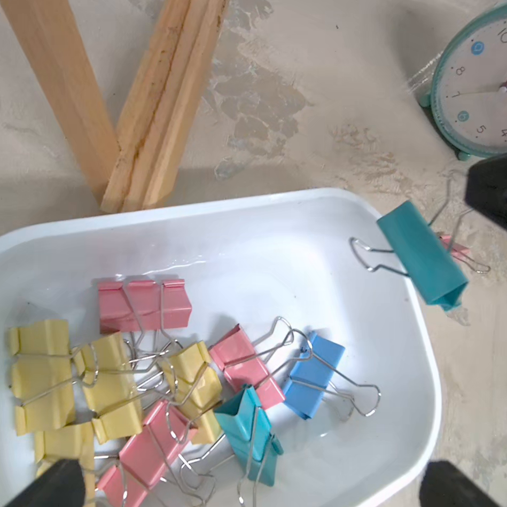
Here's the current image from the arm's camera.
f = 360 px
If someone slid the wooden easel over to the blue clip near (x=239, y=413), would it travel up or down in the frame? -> down
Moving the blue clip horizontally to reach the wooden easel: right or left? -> left
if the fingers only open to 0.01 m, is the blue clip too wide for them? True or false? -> true
